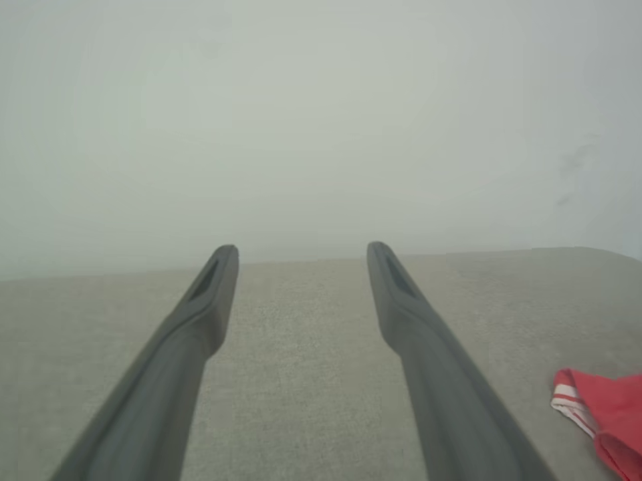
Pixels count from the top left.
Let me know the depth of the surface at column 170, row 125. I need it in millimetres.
Its depth is about 469 mm.

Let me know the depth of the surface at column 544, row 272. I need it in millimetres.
Its depth is about 455 mm.

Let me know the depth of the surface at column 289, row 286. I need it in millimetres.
Its depth is about 377 mm.

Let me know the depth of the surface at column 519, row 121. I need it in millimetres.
Its depth is about 617 mm.

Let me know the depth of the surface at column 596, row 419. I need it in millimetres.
Its depth is about 237 mm.

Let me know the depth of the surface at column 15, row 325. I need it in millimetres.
Its depth is about 289 mm.

